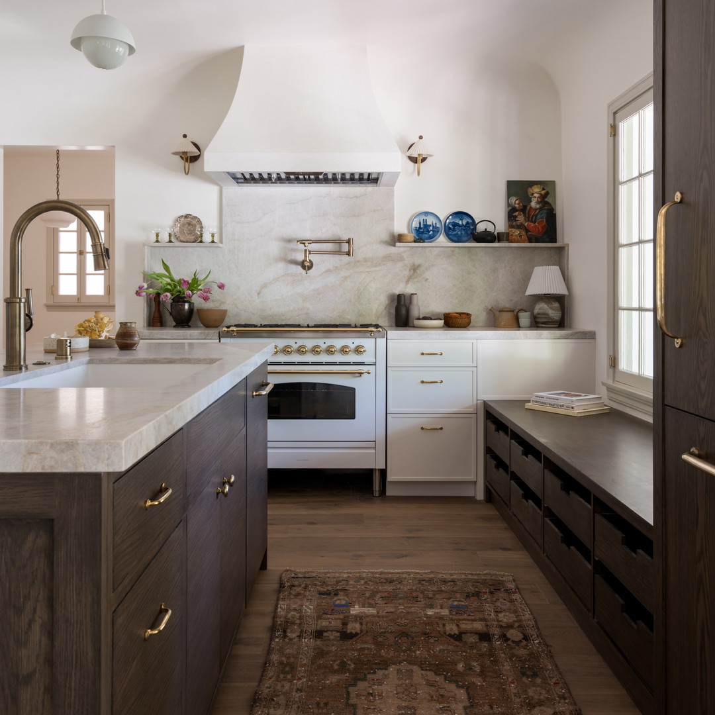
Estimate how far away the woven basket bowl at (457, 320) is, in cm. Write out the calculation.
Edges: (443, 319), (471, 319)
Physical span ~ 17.0 cm
Span in pixels = 471 - 443 = 28 px
Focal length ~ 620 px
Depth = focal length * physical span / span in pixels = 620 * 17.0 / 28 = 376.4 cm
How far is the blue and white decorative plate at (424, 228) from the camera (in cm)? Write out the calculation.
Edges: (409, 226), (442, 226)
Physical span ~ 21.9 cm
Span in pixels = 442 - 409 = 33 px
Depth = focal length * physical span / span in pixels = 620 * 21.9 / 33 = 411.5 cm
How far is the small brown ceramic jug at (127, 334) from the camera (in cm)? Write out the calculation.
Edges: (127, 321), (127, 350)
Physical span ~ 10.2 cm
Span in pixels = 350 - 321 = 29 px
Depth = focal length * physical span / span in pixels = 620 * 10.2 / 29 = 218.1 cm
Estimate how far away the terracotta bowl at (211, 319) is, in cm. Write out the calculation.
Edges: (196, 311), (227, 312)
Physical span ~ 19.8 cm
Span in pixels = sqrt((227 - 196)**2 + (312 - 311)**2) = 31 px
Depth = focal length * physical span / span in pixels = 620 * 19.8 / 31 = 396.0 cm
